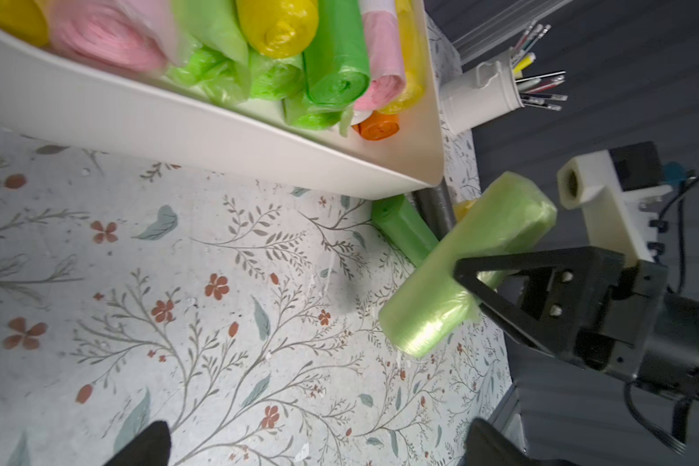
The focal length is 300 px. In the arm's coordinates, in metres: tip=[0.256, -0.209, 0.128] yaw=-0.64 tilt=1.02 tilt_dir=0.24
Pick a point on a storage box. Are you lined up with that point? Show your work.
Storage box: pixel (65, 102)
Going straight down, the gripper lands at: (175, 396)
Error right in the picture ≈ -0.073 m
Error up in the picture ≈ 0.105 m
Picture right, in the arm's axes = (cos(yaw), sin(yaw)) = (cos(-0.64), sin(-0.64)) = (0.802, -0.597)
Picture up, in the arm's axes = (-sin(yaw), cos(yaw)) = (0.597, 0.802)
Move = error right × picture right + error up × picture up = -0.073 × (0.802, -0.597) + 0.105 × (0.597, 0.802) = (0.004, 0.128) m
Goal = tip + move = (0.256, -0.209) + (0.004, 0.128) = (0.260, -0.081) m
Distance to move = √(0.004² + 0.128²) = 0.128 m
Lined up (within 0.02 m)? 0.128 ≥ 0.02, so no
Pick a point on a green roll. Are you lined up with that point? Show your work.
Green roll: pixel (509, 218)
Going straight down, the gripper lands at: (175, 396)
Error right in the picture ≈ 0.155 m
Error up in the picture ≈ 0.104 m
Picture right, in the arm's axes = (cos(yaw), sin(yaw)) = (cos(-0.64), sin(-0.64)) = (0.802, -0.597)
Picture up, in the arm's axes = (-sin(yaw), cos(yaw)) = (0.597, 0.802)
Move = error right × picture right + error up × picture up = 0.155 × (0.802, -0.597) + 0.104 × (0.597, 0.802) = (0.186, -0.009) m
Goal = tip + move = (0.256, -0.209) + (0.186, -0.009) = (0.442, -0.218) m
Distance to move = √(0.186² + (-0.009)²) = 0.186 m
Lined up (within 0.02 m)? 0.186 ≥ 0.02, so no
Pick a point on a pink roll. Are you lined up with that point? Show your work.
Pink roll: pixel (391, 70)
Going straight down, the gripper lands at: (175, 396)
Error right in the picture ≈ 0.100 m
Error up in the picture ≈ 0.216 m
Picture right, in the arm's axes = (cos(yaw), sin(yaw)) = (cos(-0.64), sin(-0.64)) = (0.802, -0.597)
Picture up, in the arm's axes = (-sin(yaw), cos(yaw)) = (0.597, 0.802)
Move = error right × picture right + error up × picture up = 0.100 × (0.802, -0.597) + 0.216 × (0.597, 0.802) = (0.209, 0.114) m
Goal = tip + move = (0.256, -0.209) + (0.209, 0.114) = (0.465, -0.095) m
Distance to move = √(0.209² + 0.114²) = 0.238 m
Lined up (within 0.02 m)? 0.238 ≥ 0.02, so no
